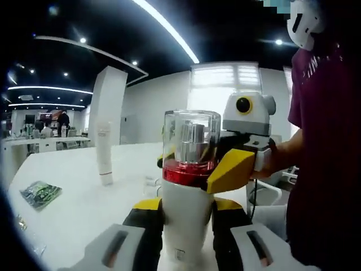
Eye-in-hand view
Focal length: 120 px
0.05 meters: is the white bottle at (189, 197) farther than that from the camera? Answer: Yes
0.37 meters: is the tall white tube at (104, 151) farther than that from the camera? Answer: No
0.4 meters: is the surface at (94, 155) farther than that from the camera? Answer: Yes
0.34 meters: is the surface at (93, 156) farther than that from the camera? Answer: Yes
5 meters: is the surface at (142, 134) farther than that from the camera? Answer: No
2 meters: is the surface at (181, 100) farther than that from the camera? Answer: Yes
